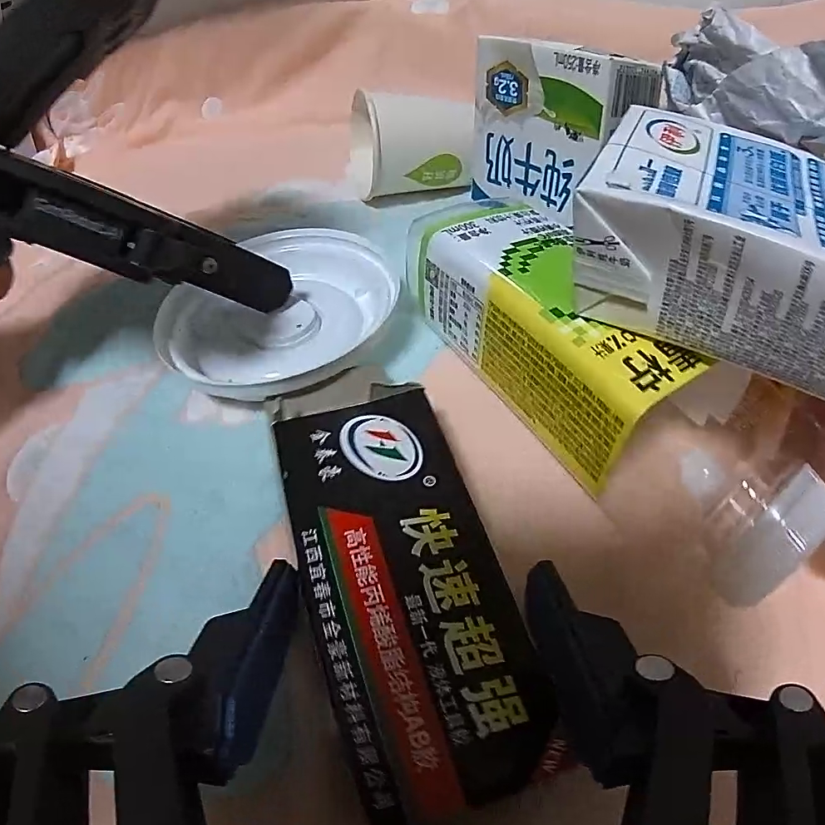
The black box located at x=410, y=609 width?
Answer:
About 1.7 inches, judging by the image.
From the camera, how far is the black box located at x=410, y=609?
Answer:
Roughly 4.2 inches from the viewpoint.
